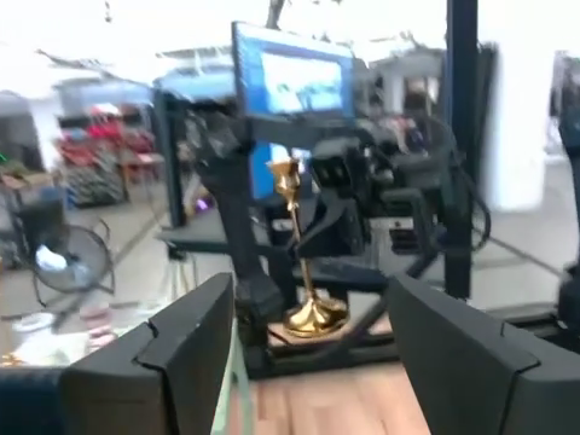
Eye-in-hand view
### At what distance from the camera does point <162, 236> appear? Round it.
That's 1.1 meters.

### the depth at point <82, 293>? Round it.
3.1 meters or so.

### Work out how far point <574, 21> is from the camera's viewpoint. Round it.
3.7 meters.

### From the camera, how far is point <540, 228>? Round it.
3.6 meters, roughly.

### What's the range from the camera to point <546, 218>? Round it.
The depth is 3.9 meters.

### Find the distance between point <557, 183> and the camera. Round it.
Its depth is about 4.7 meters.

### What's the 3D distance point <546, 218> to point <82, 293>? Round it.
I get 4.3 meters.

